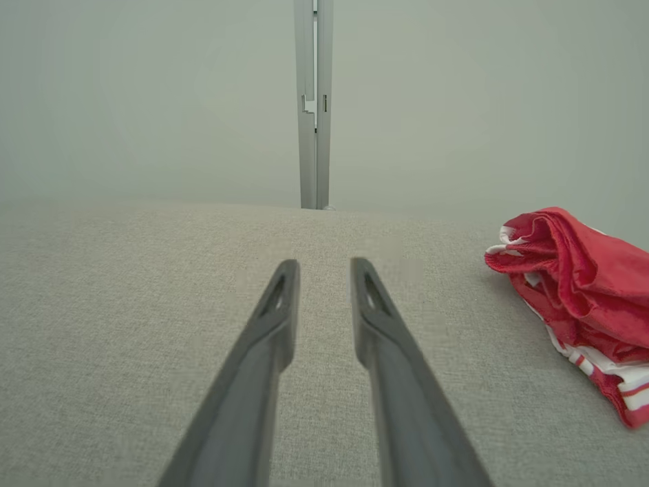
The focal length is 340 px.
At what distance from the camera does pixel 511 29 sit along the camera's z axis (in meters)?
0.637

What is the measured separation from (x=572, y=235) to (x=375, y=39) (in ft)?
1.920

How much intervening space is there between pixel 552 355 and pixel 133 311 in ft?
1.166

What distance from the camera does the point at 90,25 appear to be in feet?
2.375

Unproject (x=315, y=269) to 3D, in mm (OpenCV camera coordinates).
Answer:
(-10, 28, 360)

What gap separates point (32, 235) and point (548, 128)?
3.026 feet

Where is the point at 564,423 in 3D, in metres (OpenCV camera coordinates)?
(0.157, 0.118, 0.223)

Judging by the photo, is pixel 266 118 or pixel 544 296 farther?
pixel 266 118

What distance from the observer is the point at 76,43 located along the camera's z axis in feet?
2.448

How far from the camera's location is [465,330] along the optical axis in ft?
0.953

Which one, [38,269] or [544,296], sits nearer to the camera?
[544,296]

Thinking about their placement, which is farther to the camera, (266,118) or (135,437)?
(266,118)

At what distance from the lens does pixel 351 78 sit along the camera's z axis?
2.357 ft

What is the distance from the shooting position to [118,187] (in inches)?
35.86

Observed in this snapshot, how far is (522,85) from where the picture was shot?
67.7cm

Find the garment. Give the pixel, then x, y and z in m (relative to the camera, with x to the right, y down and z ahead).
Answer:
(608, 297), at (0.196, 0.037, 0.236)

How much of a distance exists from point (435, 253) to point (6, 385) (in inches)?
16.33

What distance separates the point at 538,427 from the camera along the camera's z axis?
22.2 centimetres
